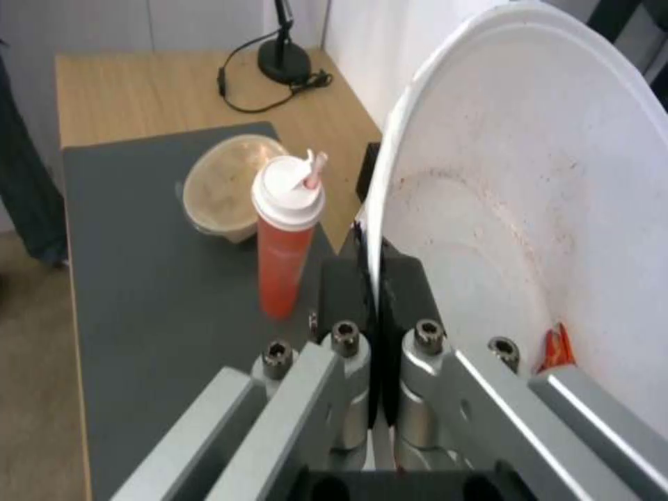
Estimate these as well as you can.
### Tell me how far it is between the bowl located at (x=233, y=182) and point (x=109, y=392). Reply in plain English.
Around 317 millimeters.

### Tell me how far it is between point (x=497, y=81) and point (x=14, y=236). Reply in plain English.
Around 1753 millimeters.

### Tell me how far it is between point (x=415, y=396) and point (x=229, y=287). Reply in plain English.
Around 497 millimeters.

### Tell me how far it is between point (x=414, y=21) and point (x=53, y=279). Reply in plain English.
Around 1416 millimeters.

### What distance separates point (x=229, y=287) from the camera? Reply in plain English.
It's about 548 millimeters away.

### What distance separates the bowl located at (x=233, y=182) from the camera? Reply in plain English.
The bowl located at (x=233, y=182) sits about 623 millimeters away.

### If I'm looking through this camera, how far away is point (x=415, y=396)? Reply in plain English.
The camera is 89 millimeters from point (x=415, y=396).

